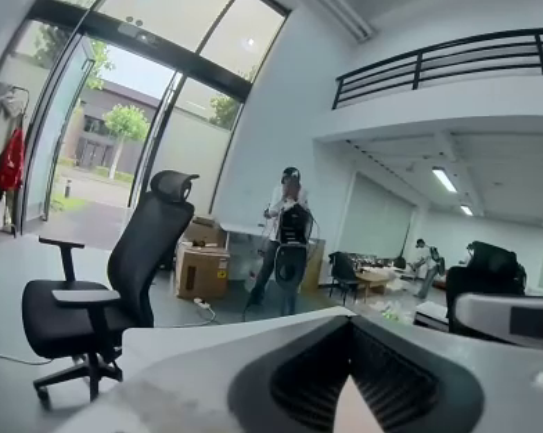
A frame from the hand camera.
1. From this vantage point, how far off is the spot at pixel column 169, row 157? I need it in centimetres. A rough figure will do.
264 cm
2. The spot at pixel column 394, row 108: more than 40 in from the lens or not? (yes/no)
yes
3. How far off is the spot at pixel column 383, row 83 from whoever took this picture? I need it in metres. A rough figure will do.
2.28 m
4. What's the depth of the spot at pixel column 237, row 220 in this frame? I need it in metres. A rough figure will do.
2.87 m
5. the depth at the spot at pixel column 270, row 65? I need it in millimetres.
2670 mm
